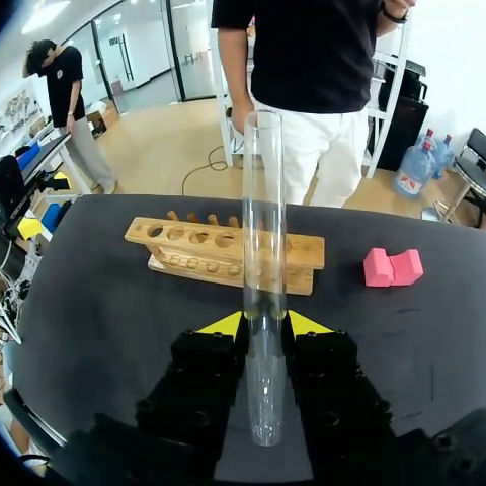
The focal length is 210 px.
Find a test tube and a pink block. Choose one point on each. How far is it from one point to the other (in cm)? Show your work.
Test tube: pixel (262, 212), depth ≈ 10.6 cm
Pink block: pixel (407, 263), depth ≈ 26.1 cm
Offset across the image ≈ 20.6 cm
Depth offset = 26.1 - 10.6 = 15.5 cm
Total distance = √(offset across the image² + depth offset²) = √(20.6² + 15.5²) = 25.8 cm
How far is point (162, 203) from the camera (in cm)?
36.9
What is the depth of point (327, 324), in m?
0.250
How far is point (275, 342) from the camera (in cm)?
9.5
